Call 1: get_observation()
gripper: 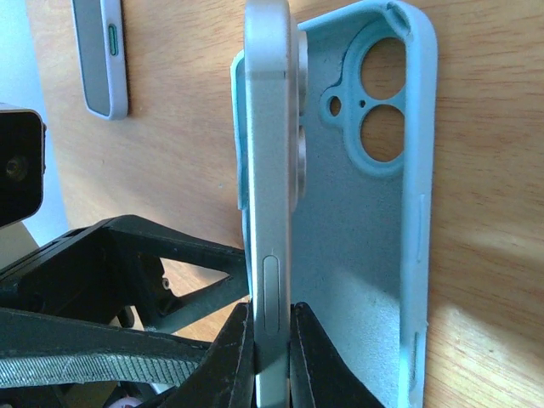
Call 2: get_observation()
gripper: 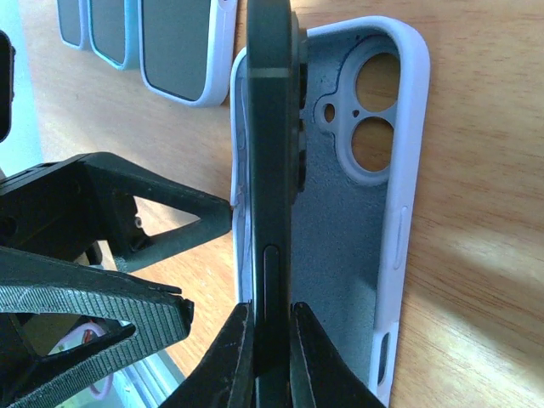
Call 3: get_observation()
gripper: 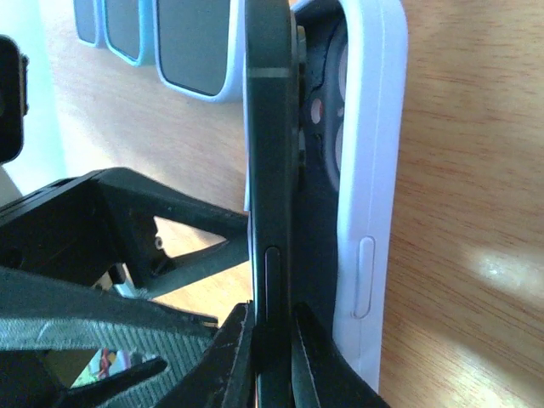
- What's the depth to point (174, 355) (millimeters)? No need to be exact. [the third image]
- 85 millimetres
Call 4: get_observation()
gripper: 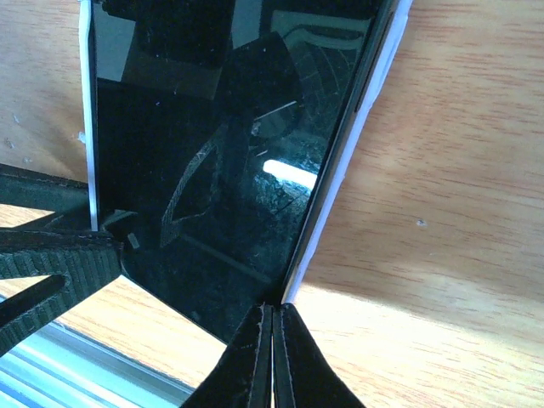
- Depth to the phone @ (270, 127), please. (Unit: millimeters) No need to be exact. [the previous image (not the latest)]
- 57 millimetres
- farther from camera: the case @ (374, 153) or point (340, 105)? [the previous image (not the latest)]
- point (340, 105)
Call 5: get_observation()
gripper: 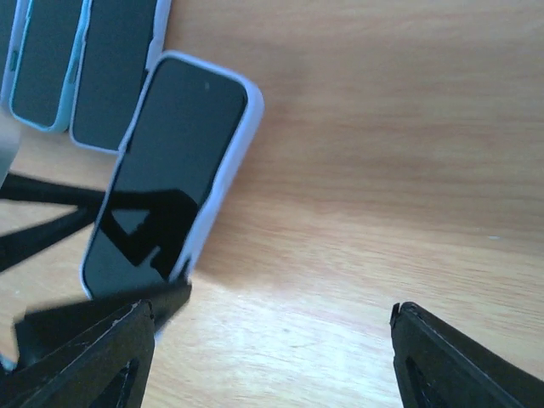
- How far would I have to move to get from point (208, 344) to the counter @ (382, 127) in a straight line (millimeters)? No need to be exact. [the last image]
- 178 millimetres
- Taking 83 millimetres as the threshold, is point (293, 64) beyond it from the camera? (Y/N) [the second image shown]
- N
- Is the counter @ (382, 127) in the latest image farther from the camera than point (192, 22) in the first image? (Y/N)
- Y
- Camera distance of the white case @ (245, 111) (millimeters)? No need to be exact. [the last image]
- 152 millimetres
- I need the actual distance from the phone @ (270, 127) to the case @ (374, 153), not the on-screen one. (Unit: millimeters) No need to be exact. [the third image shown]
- 25 millimetres
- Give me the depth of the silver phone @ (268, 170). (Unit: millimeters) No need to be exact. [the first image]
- 58 millimetres
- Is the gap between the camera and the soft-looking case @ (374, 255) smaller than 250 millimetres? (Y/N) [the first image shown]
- Y
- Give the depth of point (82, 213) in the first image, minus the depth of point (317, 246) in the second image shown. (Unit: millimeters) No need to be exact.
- 320 millimetres
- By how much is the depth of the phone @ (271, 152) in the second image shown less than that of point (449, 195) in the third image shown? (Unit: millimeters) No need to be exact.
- 23 millimetres
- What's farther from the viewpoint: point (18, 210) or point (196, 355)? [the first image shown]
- point (18, 210)
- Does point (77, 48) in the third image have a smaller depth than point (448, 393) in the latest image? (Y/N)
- N
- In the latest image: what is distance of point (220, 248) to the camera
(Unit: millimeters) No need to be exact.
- 225 millimetres
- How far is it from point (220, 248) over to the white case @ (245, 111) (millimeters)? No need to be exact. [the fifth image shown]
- 105 millimetres
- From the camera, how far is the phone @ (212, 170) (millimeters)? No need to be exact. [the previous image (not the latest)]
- 92 millimetres
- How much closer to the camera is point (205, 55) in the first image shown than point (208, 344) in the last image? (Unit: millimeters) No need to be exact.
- 69 millimetres
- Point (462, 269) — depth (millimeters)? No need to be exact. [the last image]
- 168 millimetres
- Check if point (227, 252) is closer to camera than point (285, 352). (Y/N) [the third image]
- N
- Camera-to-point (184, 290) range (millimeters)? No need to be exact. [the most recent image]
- 160 millimetres
